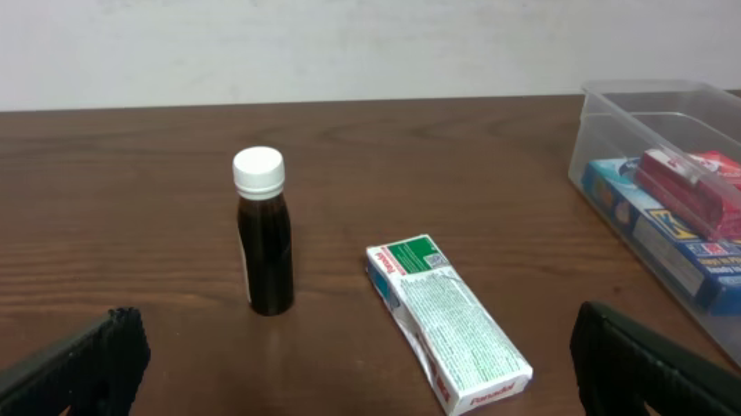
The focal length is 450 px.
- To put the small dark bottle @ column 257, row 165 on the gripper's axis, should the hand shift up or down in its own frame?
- Move the gripper down.
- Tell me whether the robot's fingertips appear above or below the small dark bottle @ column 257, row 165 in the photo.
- The robot's fingertips appear below the small dark bottle @ column 257, row 165 in the photo.
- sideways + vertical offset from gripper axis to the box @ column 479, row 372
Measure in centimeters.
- Move the gripper 7.1 cm right and 13.3 cm down.
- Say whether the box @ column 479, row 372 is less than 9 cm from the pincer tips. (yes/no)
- No
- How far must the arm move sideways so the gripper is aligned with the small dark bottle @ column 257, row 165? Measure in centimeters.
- About 5.2 cm left.
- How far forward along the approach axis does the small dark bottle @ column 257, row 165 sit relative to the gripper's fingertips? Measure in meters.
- 0.162 m more.
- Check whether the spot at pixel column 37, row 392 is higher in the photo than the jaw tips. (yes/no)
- No.
